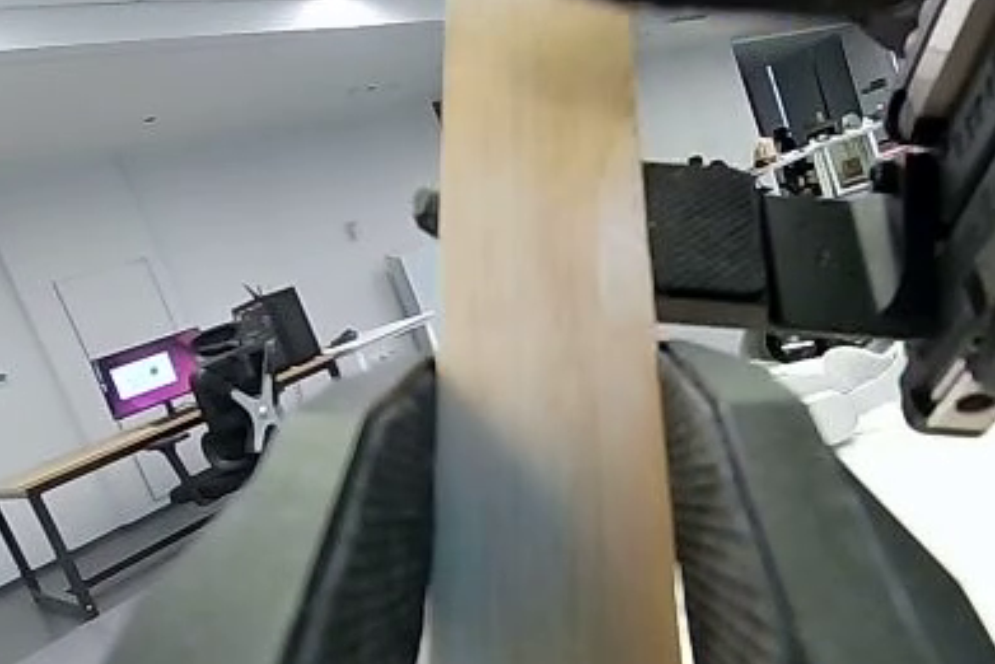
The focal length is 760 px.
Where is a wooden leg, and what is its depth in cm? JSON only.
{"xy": [530, 146], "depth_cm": 9.9}
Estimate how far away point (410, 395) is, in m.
0.085
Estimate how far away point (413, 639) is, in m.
0.081
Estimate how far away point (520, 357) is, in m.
0.092
